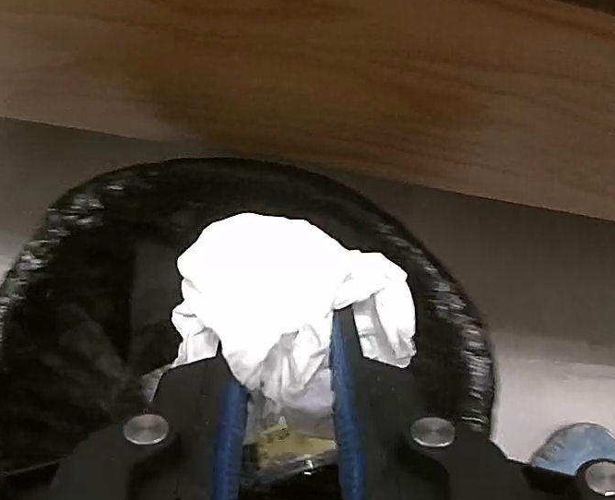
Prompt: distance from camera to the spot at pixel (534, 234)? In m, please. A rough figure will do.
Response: 0.56 m.

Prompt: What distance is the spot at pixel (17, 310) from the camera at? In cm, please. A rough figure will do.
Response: 30 cm.

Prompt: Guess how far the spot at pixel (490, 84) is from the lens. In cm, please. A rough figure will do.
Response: 20 cm.

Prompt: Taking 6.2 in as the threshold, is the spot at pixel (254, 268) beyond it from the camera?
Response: No.

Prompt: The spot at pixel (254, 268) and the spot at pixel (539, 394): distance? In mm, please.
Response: 493 mm.

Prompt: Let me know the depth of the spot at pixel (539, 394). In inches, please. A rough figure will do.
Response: 20 in.

